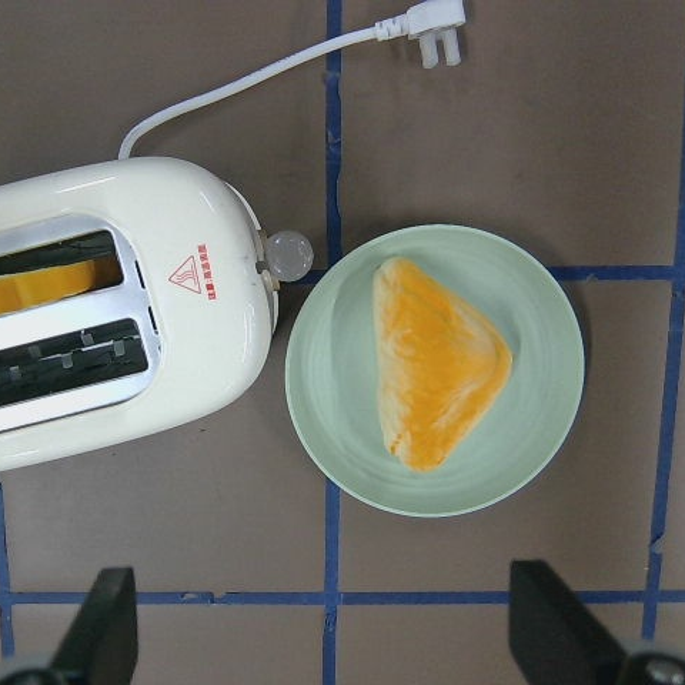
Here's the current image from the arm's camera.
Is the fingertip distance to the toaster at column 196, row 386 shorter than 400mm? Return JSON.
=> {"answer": true}
